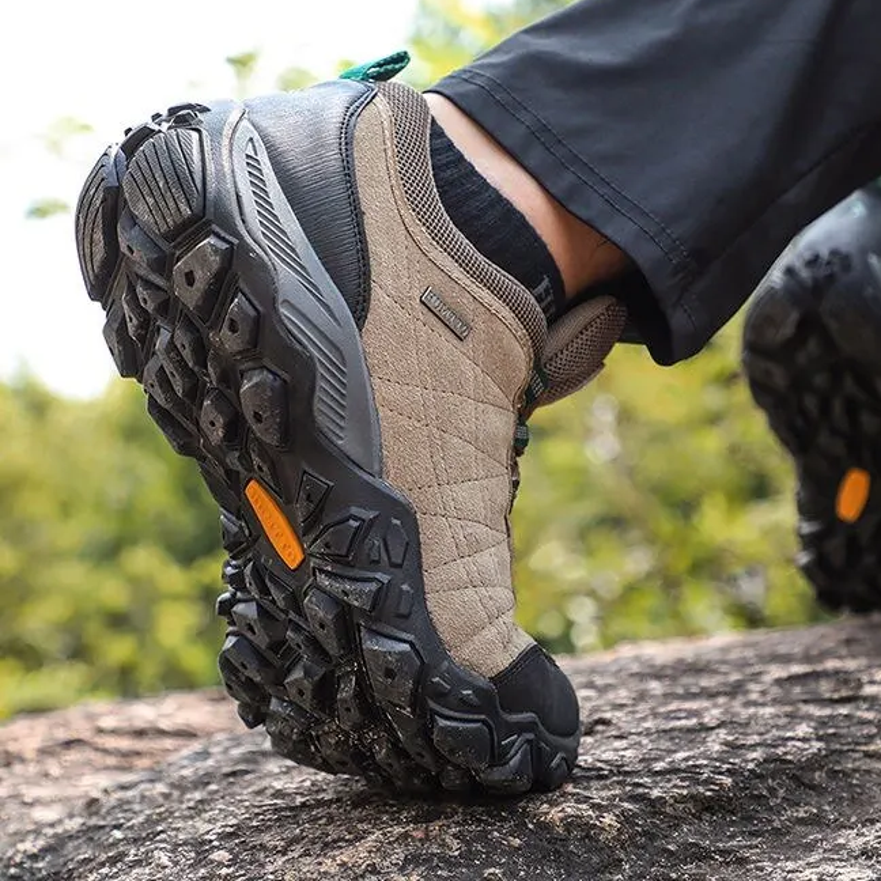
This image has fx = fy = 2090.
The z-distance from the camera to the black sock seen at x=495, y=225 is 31 in.
From the lens, the shoe upper seen at x=437, y=359 is about 30 in away.
The range from the camera to the point at x=423, y=173 is 31 in.
In the real scene, the green tag on shoe seen at x=378, y=68 and the shoe upper seen at x=437, y=359 are separated by 5 in, point to point.
Looking through the camera, the hiking shoe seen at x=343, y=423 is about 29 in away.
Measured from the camera, the green tag on shoe seen at x=378, y=68 is 32 in away.
